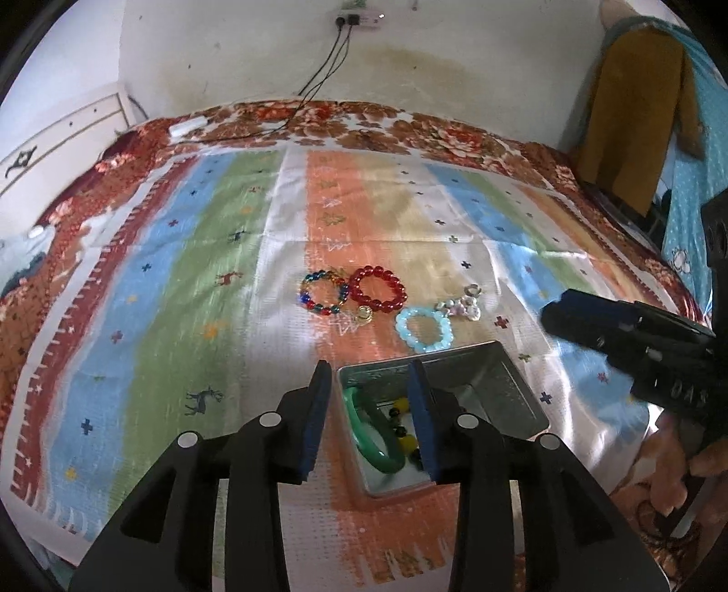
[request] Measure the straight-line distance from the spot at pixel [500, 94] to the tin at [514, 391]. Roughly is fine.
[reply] roughly 128cm
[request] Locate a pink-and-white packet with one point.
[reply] I can't find the pink-and-white packet in this picture.
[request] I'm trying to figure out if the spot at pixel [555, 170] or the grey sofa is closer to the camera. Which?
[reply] I can't spot any grey sofa.
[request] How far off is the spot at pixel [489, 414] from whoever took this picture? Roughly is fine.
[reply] roughly 23cm
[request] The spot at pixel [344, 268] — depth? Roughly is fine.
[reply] roughly 36cm
